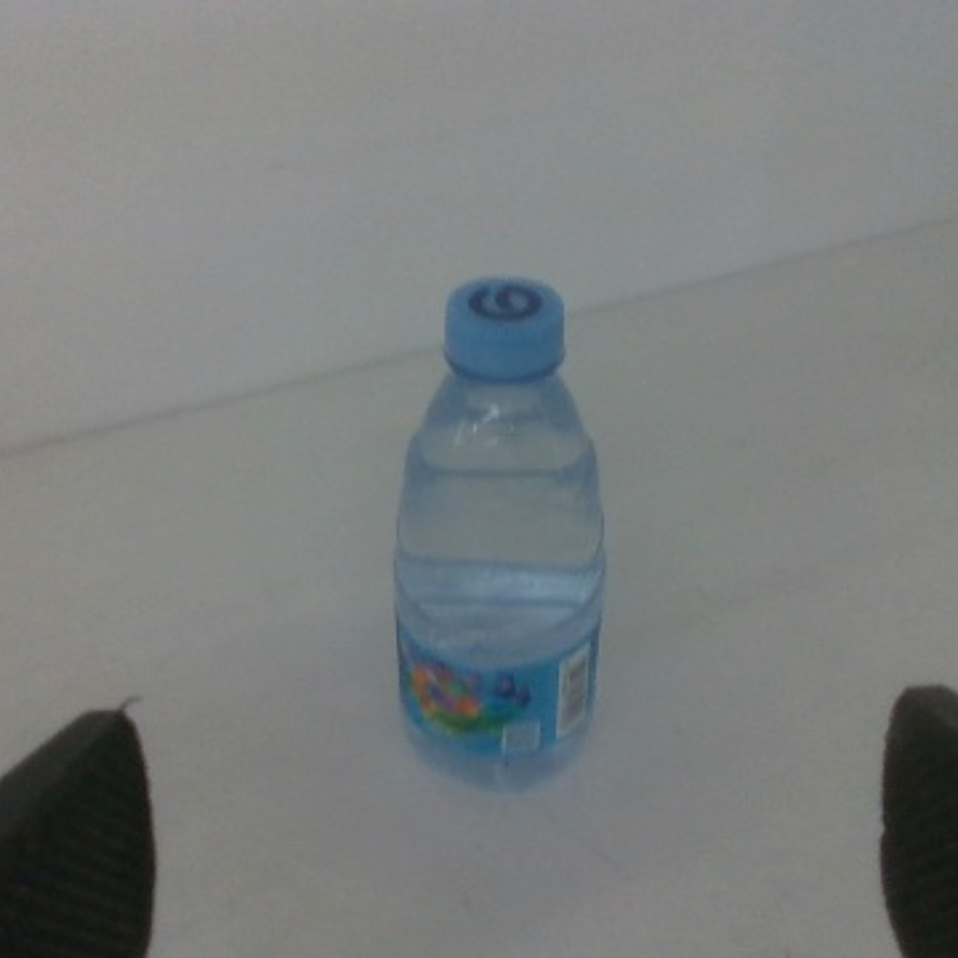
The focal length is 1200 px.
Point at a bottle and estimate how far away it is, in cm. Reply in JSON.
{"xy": [504, 528], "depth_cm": 32.3}
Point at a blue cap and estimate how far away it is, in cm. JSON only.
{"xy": [504, 310], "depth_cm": 30.4}
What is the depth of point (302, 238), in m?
0.55
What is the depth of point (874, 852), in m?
0.37
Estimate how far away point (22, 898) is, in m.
0.09
